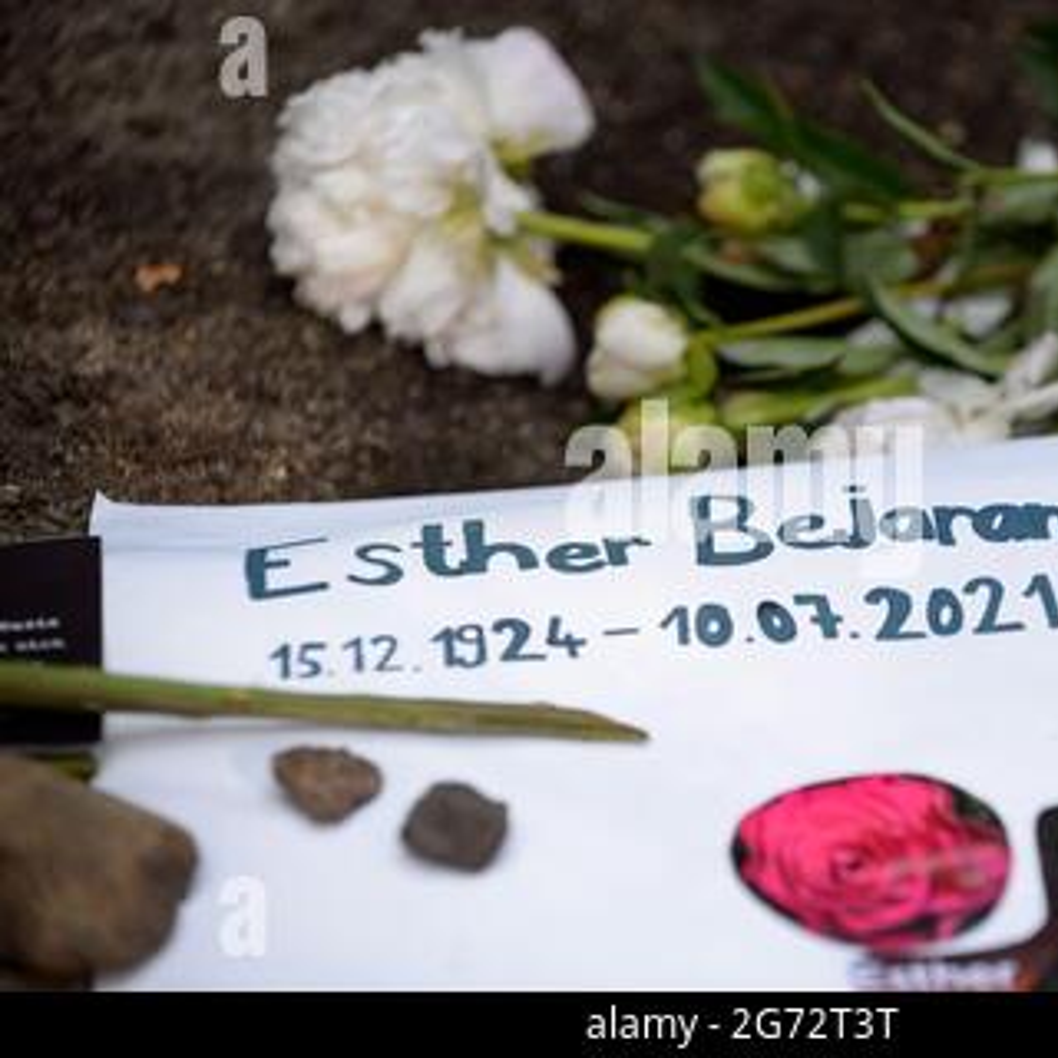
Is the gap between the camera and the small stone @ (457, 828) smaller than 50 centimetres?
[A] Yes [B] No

[B] No

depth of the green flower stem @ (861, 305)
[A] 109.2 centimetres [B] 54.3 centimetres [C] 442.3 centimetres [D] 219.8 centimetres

[A] 109.2 centimetres

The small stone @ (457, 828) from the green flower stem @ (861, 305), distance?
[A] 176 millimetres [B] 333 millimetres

[B] 333 millimetres

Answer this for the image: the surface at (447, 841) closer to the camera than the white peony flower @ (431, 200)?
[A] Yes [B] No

[A] Yes

